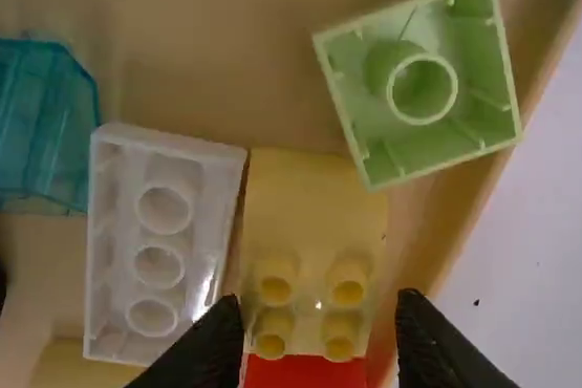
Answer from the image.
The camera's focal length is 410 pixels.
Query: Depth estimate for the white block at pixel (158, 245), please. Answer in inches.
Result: 3.9
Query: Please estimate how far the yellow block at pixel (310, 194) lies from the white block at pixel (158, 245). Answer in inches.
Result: 1.6
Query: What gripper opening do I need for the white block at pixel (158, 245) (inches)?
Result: 1.3
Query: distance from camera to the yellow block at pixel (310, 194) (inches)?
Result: 3.4
